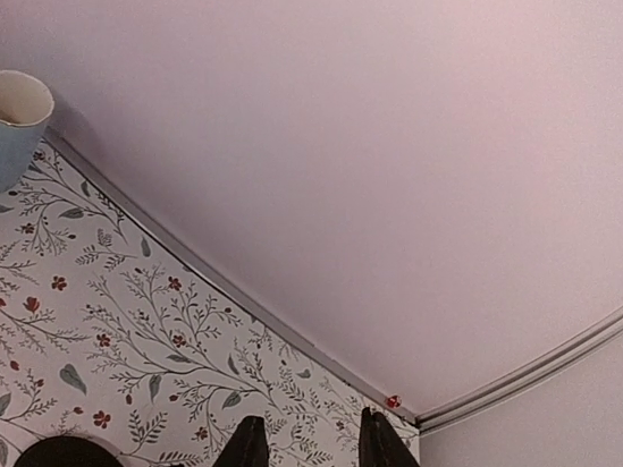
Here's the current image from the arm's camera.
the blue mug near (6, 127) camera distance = 257 millimeters
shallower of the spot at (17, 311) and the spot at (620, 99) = the spot at (17, 311)
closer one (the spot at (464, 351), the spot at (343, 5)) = the spot at (343, 5)
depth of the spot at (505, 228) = 441 millimeters
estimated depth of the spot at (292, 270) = 515 millimeters
